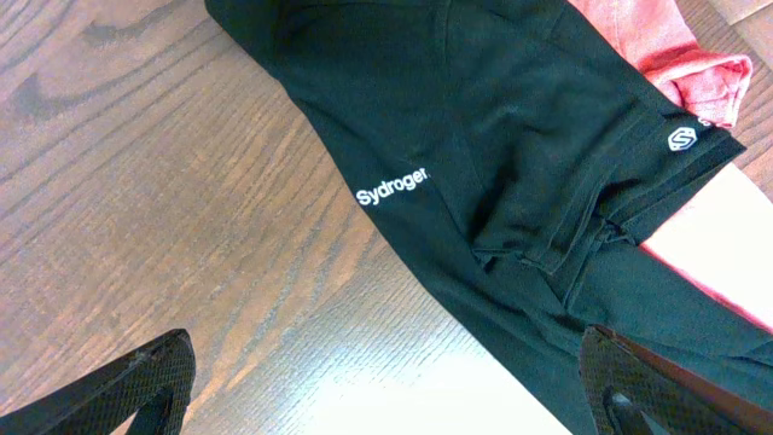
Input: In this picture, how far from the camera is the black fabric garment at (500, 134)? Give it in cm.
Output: 30 cm
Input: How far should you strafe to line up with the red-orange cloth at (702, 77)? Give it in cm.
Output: 24 cm to the right
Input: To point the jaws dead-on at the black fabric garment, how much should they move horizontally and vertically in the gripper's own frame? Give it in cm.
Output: 9 cm to the right and 0 cm up
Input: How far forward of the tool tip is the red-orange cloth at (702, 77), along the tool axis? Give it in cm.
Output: 23 cm
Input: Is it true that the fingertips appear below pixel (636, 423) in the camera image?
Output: No
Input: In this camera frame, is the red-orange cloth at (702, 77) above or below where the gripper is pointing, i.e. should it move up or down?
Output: Up
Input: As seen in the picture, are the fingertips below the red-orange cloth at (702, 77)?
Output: Yes
